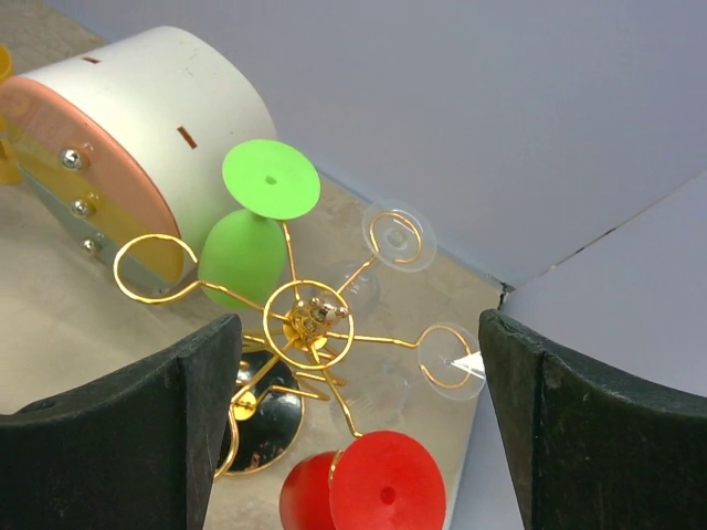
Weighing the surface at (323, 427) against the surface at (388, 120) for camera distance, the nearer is the surface at (323, 427).
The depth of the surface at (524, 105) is 22.7 inches.
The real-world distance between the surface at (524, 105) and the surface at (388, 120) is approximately 7.8 inches.
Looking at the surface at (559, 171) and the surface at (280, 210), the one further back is the surface at (559, 171).
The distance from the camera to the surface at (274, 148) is 13.6 inches.
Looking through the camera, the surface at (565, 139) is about 23.3 inches away.
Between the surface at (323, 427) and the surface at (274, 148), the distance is 14.8 inches.
